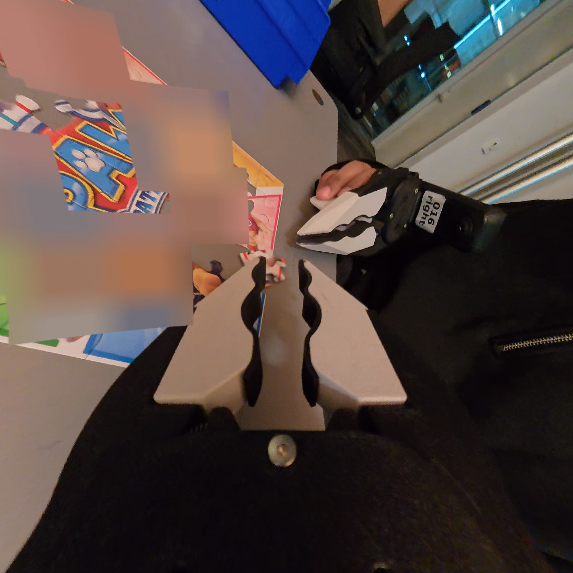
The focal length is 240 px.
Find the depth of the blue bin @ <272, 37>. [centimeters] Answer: 31.2 cm.
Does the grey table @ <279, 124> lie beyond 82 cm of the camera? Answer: No.
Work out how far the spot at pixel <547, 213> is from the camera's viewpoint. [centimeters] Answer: 28.0 cm.
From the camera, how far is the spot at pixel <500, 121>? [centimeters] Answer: 226.9 cm.
